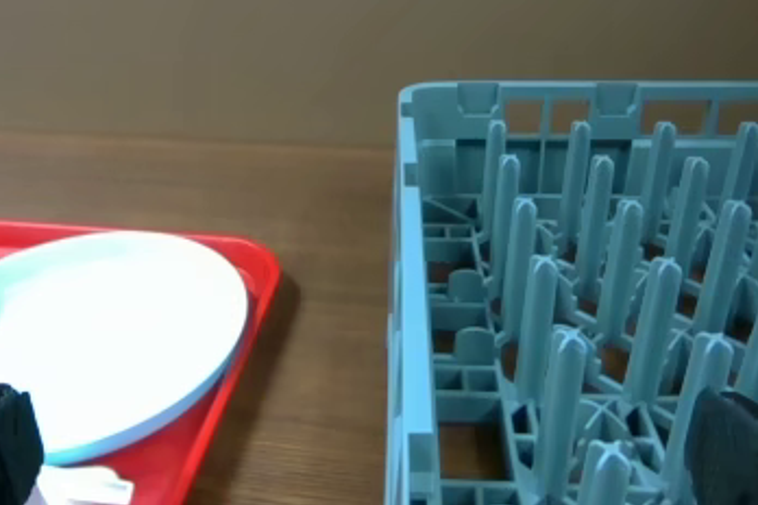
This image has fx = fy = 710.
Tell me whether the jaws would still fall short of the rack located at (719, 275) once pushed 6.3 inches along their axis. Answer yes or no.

Yes

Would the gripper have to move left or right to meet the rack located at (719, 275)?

right

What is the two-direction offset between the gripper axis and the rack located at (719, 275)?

7.1 inches right, 5.1 inches down

